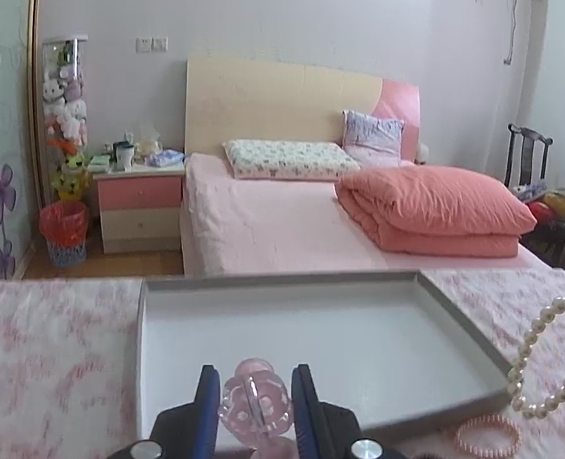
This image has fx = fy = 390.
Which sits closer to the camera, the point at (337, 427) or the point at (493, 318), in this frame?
The point at (337, 427)
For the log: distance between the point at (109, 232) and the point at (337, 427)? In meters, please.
2.05 m
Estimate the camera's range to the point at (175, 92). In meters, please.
2.07 m
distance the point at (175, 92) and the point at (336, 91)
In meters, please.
0.94 m
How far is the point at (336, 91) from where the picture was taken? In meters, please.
2.26 m
